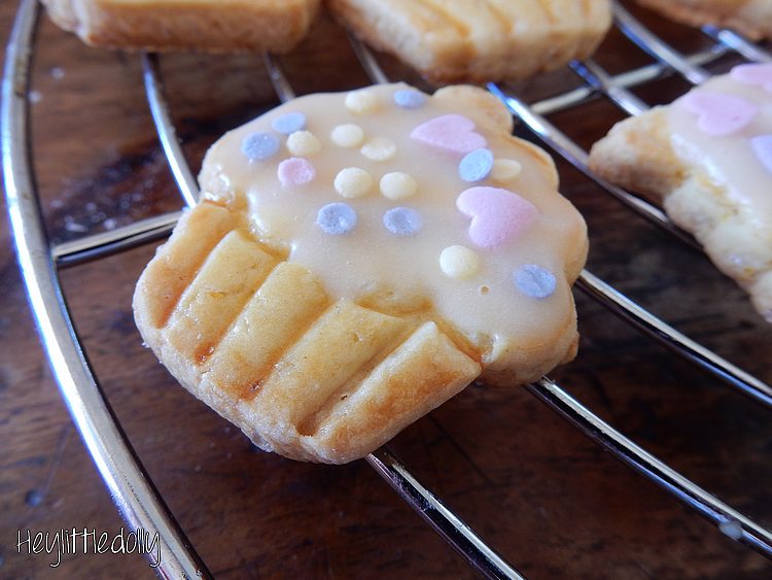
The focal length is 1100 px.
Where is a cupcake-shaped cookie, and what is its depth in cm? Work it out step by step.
Location: (365, 267)
Edge pixels: (146, 341), (563, 199)
Size in pixels = sqrt((563 - 146)^2 + (341 - 199)^2) = 441 px
Real size ≈ 5.6 cm
Distance = focal length * real size / size in pixels = 1100 * 5.6 / 441 = 14.0 cm
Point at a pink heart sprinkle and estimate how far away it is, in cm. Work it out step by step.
Location: (495, 214)
Edge pixels: (456, 206), (532, 220)
Size in pixels = sqrt((532 - 456)^2 + (220 - 206)^2) = 77 px
Real size ≈ 1.0 cm
Distance = focal length * real size / size in pixels = 1100 * 1.0 / 77 = 14.3 cm
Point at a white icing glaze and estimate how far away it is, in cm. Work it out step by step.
Location: (435, 208)
Edge pixels: (216, 143), (568, 285)
Size in pixels = sqrt((568 - 216)^2 + (285 - 143)^2) = 380 px
Real size ≈ 5.0 cm
Distance = focal length * real size / size in pixels = 1100 * 5.0 / 380 = 14.5 cm
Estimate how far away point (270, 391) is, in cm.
13.3
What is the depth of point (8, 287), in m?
0.168
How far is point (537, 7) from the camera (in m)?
0.184
